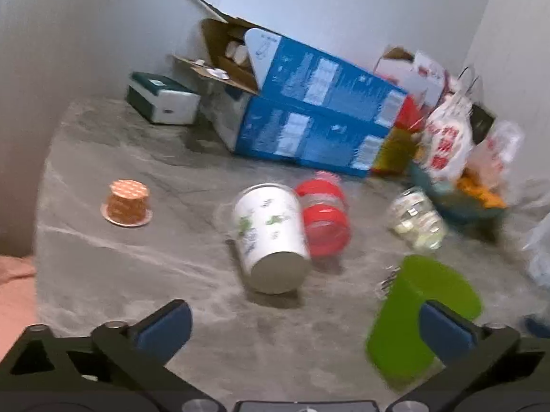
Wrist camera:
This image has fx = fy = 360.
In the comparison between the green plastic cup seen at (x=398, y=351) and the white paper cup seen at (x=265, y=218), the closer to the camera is the green plastic cup.
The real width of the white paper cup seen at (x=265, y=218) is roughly 0.058 metres.
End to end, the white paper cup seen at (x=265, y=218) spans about 0.098 metres.
